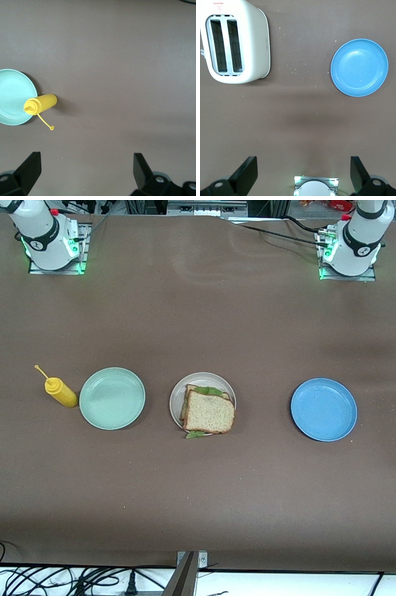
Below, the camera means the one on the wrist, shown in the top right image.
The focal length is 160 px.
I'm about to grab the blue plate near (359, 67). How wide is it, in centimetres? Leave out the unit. 20.0
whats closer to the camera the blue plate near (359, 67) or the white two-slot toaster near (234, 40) white two-slot toaster
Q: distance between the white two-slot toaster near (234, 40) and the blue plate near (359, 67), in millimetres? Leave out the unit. 404
